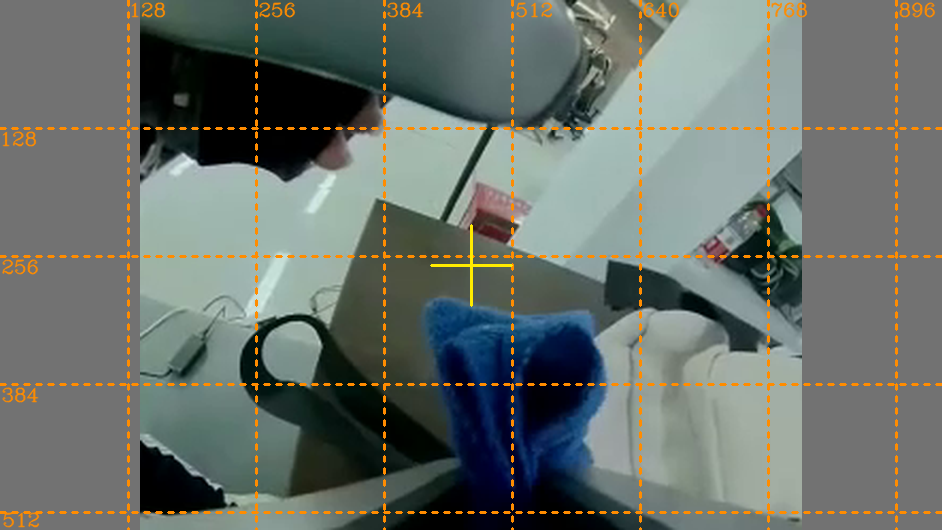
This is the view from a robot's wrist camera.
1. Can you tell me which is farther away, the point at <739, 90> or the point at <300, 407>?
point at <739, 90>
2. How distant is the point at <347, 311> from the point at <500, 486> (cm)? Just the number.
19.3
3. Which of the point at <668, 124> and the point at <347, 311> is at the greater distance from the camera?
point at <668, 124>
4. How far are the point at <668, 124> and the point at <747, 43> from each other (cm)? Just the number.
15.8
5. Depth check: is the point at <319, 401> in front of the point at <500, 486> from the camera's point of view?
no
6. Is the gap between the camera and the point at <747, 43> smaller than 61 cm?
yes
